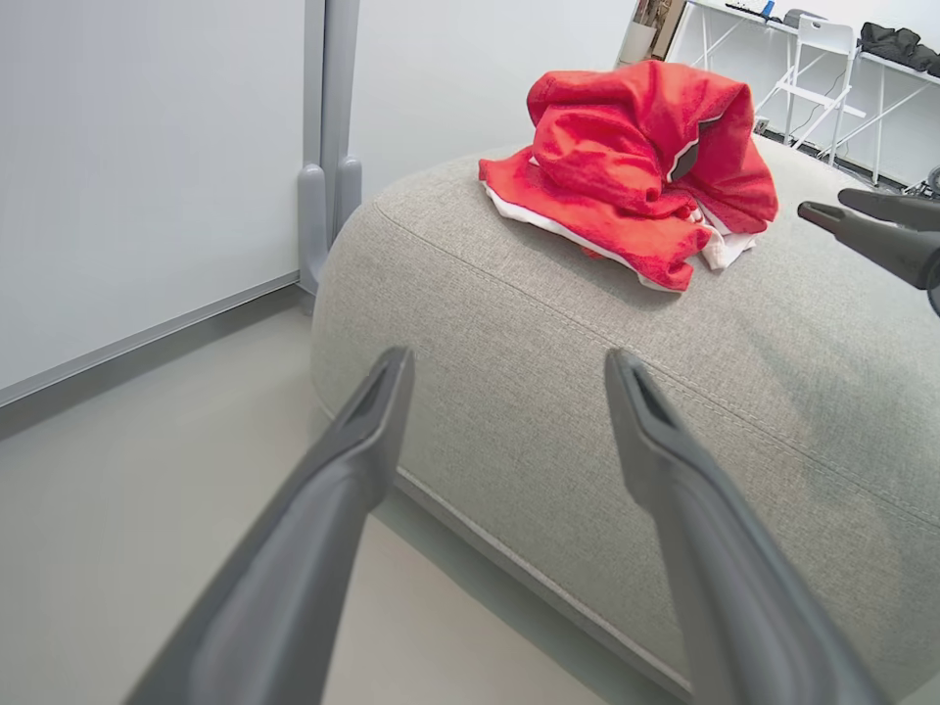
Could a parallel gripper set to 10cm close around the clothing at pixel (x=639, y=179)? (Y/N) N.
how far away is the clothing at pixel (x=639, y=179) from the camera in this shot Approx. 32.1cm.
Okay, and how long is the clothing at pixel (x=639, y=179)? Approx. 21.8cm.
